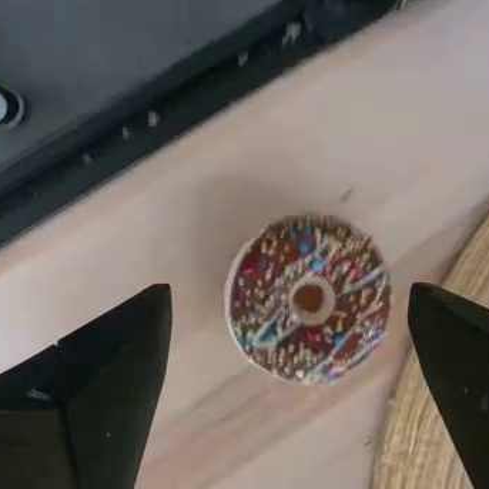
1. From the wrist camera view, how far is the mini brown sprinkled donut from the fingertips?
Roughly 20 mm
